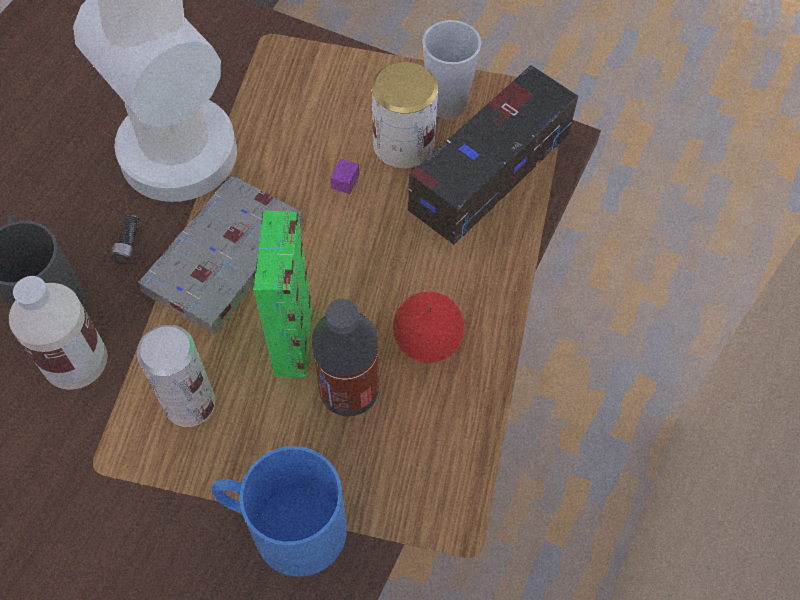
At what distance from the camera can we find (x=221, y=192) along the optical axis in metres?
1.13

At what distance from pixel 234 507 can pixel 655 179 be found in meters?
1.34

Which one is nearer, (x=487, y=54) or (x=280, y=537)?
(x=280, y=537)

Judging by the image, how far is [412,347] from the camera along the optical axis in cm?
101.1

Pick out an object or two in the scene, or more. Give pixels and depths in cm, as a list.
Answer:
- can [176, 375]: 90.9 cm
- box [491, 154]: 110.0 cm

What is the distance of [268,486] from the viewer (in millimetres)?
943

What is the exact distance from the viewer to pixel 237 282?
1.07 meters

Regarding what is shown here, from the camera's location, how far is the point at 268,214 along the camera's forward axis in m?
0.92

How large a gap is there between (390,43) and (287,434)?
136.6 centimetres

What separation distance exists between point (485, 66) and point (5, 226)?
136.2 centimetres

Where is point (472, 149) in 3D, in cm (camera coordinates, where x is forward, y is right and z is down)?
(110.4, 8.1, -16.8)

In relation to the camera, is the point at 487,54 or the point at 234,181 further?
the point at 487,54

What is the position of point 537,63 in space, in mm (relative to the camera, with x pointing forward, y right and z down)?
(2157, 300, -516)

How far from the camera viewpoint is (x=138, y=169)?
113.3 centimetres

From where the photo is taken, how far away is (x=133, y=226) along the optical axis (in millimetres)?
1118

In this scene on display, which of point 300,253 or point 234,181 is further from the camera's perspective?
point 234,181

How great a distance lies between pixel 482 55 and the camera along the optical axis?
2.17 metres

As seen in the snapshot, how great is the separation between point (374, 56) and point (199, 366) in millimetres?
520
